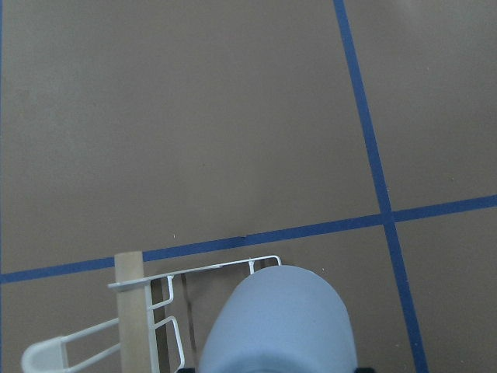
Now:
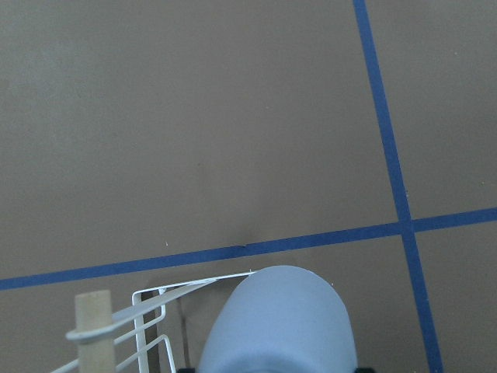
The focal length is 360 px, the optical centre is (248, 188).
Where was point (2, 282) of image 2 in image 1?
[20, 274]
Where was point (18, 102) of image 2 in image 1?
[37, 110]
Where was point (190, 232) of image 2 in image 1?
[195, 226]
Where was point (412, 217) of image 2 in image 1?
[392, 210]
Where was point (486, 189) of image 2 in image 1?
[456, 184]
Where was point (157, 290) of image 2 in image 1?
[165, 277]
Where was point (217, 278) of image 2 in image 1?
[220, 265]
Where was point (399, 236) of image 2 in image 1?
[381, 226]
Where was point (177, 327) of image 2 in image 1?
[183, 310]
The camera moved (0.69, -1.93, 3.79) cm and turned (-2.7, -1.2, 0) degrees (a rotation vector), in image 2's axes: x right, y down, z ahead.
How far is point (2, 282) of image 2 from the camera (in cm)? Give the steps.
In image 1: (20, 274)
Lens distortion: small
Corrected for the turn = (20, 274) rotated by (2.7, 1.2, 0) degrees = (33, 255)
Shift in x = 33 - 2 = 31 px
Pixels from centre = 33 - 248 = -215 px
Depth = (focal length × move right - pixels from centre × move ahead) / shift = (360 × 0.69 - (-215) × 3.79) / 31 = (248.4 - (-814.85)) / 31 = 1063.25 / 31 = 34.3 cm
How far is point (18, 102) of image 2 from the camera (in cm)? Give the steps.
In image 1: (37, 110)
Lens distortion: small
Corrected for the turn = (37, 110) rotated by (2.7, 1.2, 0) degrees = (45, 93)
Shift in x = 45 - 18 = 27 px
Pixels from centre = 45 - 248 = -203 px
Depth = (focal length × move right - pixels from centre × move ahead) / shift = (360 × 0.69 - (-203) × 3.79) / 27 = (248.4 - (-769.37)) / 27 = 1017.77 / 27 = 37.7 cm
